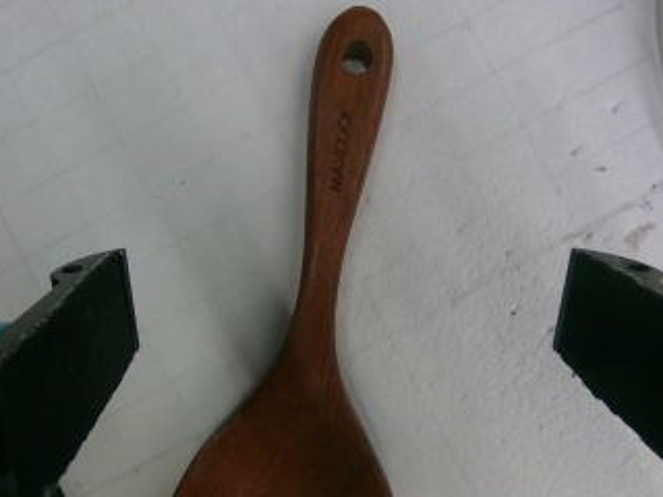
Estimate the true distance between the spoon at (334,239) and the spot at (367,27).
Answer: Approx. 6.7 centimeters
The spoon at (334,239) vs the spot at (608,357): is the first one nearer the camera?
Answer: No
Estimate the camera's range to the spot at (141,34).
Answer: Approx. 14.3 centimeters
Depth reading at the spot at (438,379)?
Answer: Approx. 15.0 centimeters
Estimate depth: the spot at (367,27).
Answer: Approx. 14.1 centimeters
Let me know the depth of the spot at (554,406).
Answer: Approx. 15.2 centimeters
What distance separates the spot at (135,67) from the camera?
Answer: Approx. 14.3 centimeters
